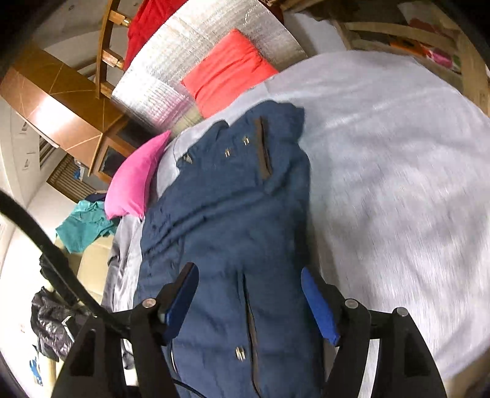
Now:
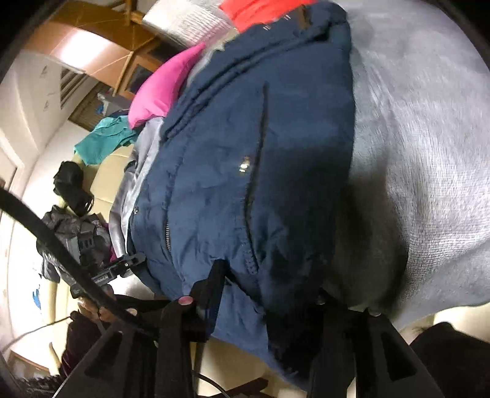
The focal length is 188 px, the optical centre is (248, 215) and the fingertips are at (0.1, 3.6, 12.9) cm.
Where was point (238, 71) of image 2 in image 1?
[206, 216]
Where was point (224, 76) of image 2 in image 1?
[194, 218]
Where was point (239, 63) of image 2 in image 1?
[207, 208]
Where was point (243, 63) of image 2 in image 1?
[210, 208]
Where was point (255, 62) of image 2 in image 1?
[221, 212]
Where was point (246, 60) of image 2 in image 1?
[213, 206]
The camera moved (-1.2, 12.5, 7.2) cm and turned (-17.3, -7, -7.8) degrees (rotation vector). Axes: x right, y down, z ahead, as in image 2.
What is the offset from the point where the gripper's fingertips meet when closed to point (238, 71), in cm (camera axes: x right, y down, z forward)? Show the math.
Same point in image 1: (206, 216)
Lens distortion: too large to triangulate
Depth by eye: about 20.6 cm
Right of the camera: about -1.3 cm
Down from the camera: about -20.2 cm
Offset = (right, down, depth) - fingertips = (-1.3, -20.2, 20.6) - (0.1, 3.6, 12.9) = (-1.4, -23.8, 7.7) cm
If I closed now, would that point be between the fingertips? no
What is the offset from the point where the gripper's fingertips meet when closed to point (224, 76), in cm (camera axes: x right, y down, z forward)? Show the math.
Same point in image 1: (194, 218)
Lens distortion: too large to triangulate
Depth by eye: about 22.6 cm
Right of the camera: about -3.6 cm
Down from the camera: about -21.2 cm
Offset = (right, down, depth) - fingertips = (-3.6, -21.2, 22.6) - (0.1, 3.6, 12.9) = (-3.7, -24.8, 9.7) cm
If I closed now, would that point be between the fingertips? no
